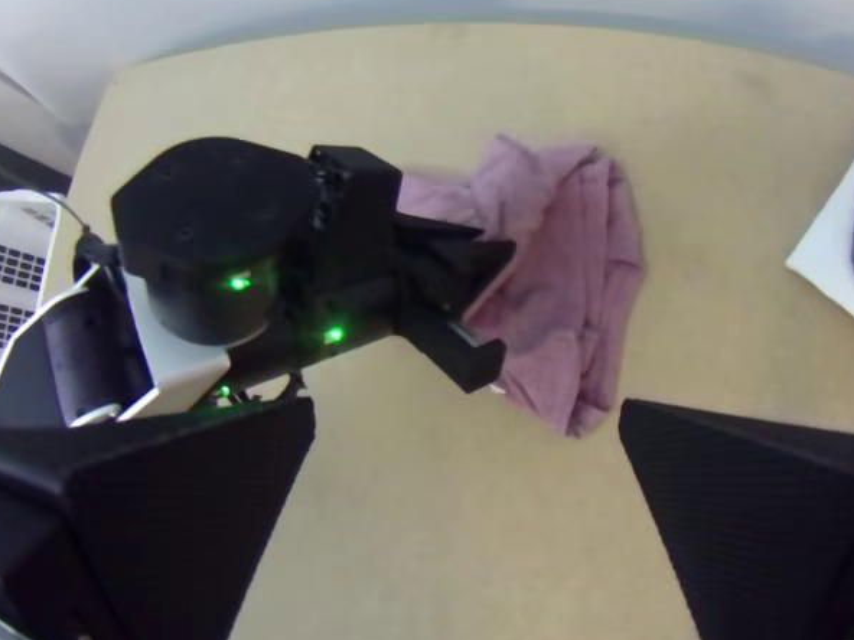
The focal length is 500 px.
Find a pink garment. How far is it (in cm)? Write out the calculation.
Position in the image: (544, 196)
Endpoints: (488, 150), (616, 379)
Size in pixels = √((616 − 488)² + (379 − 150)²) = 262 px
Real size ≈ 21.2 cm
Distance from the camera = focal length × real size / size in pixels = 500 × 21.2 / 262 = 40.5 cm
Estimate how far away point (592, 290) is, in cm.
37.3
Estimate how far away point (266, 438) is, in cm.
8.1
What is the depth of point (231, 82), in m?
0.516
